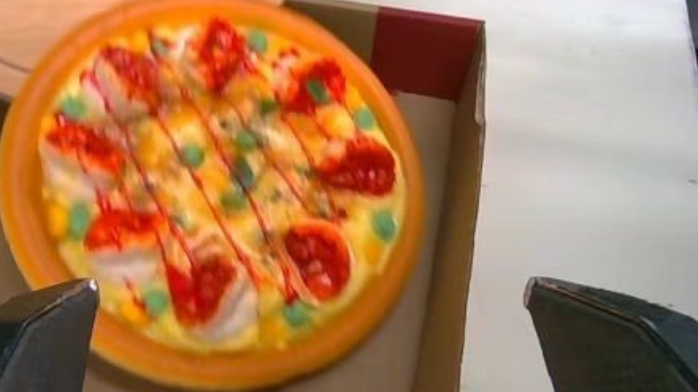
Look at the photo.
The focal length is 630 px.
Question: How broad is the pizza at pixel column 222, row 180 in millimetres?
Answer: 140

